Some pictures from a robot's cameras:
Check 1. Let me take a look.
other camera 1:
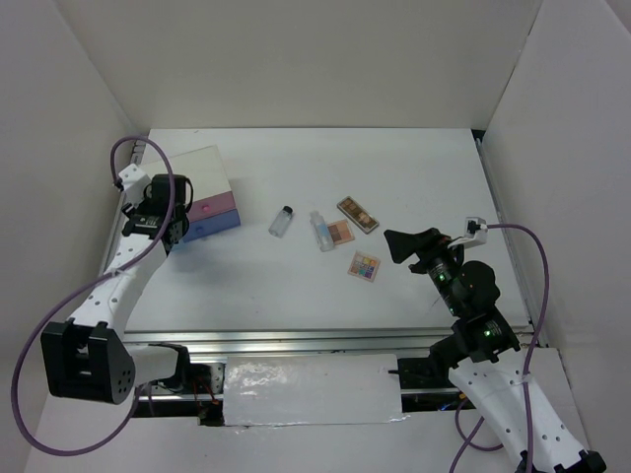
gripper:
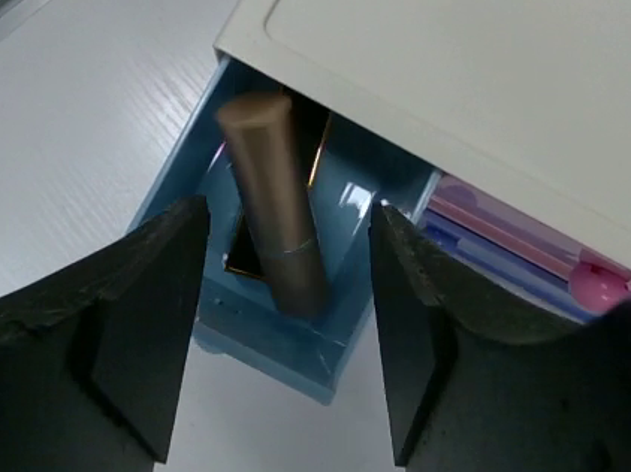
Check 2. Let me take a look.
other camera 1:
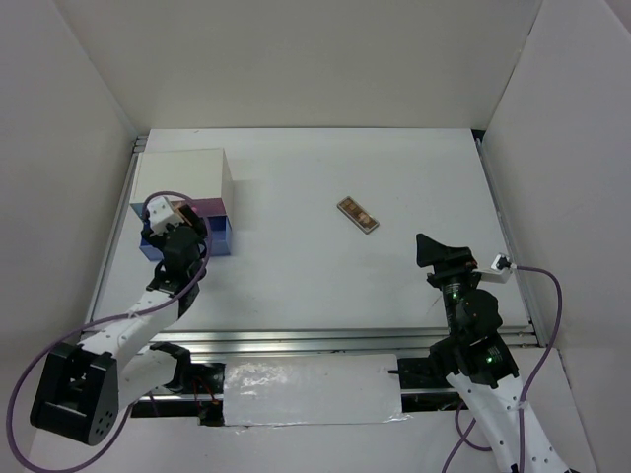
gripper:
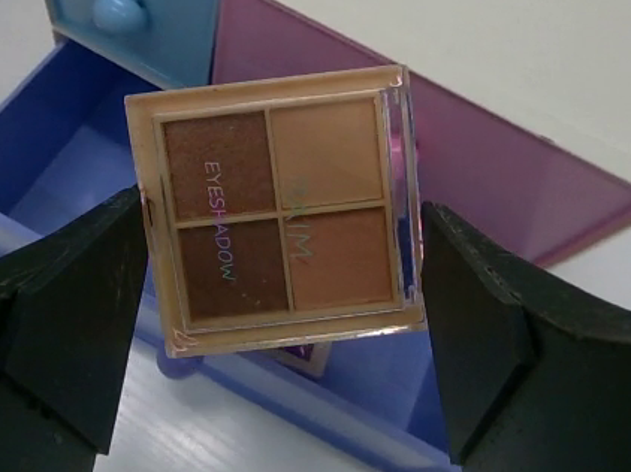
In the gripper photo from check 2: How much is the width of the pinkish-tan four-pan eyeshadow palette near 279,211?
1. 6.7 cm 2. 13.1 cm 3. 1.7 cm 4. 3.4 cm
1. 6.7 cm
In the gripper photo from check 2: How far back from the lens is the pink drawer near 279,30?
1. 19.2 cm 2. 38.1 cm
1. 19.2 cm
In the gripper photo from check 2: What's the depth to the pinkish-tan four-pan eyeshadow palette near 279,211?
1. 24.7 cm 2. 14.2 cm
2. 14.2 cm
